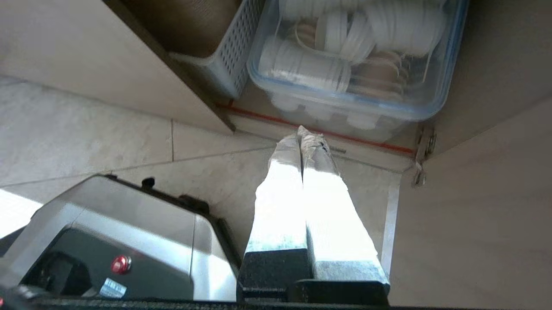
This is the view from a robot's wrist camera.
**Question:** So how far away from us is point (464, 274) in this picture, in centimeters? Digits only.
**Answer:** 29.6

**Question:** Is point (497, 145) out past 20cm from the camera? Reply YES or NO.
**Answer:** YES.

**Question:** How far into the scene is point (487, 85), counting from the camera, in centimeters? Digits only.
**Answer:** 33.2

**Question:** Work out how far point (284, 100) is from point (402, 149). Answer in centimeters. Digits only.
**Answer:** 27.5

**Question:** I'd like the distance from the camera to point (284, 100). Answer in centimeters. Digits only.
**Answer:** 55.0

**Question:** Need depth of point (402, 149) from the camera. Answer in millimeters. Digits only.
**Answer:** 592

